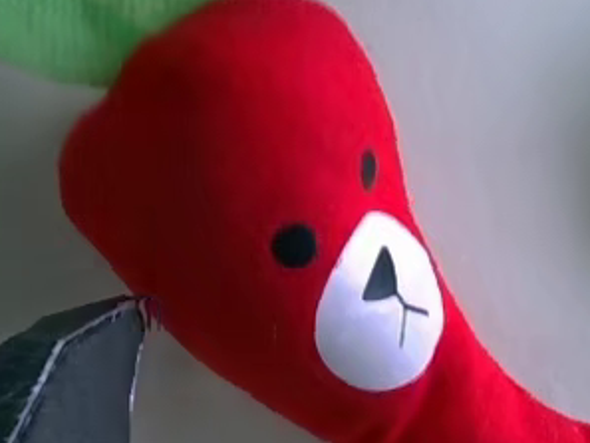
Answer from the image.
Estimate the distance between the camera and point x=163, y=34.
Approximately 4.4 inches.
Can you estimate how far point x=557, y=259 is from point x=350, y=267?
My estimate is 2.6 inches.
Is point x=116, y=68 less than 10 inches from the camera? Write 1 for yes and 0 for no.
1
How far back from point x=195, y=74 is point x=563, y=82 along the optical axis?
About 2.2 inches further away.
For point x=350, y=267 and point x=557, y=259, whose distance to the camera is larger?
The farther one is point x=557, y=259.
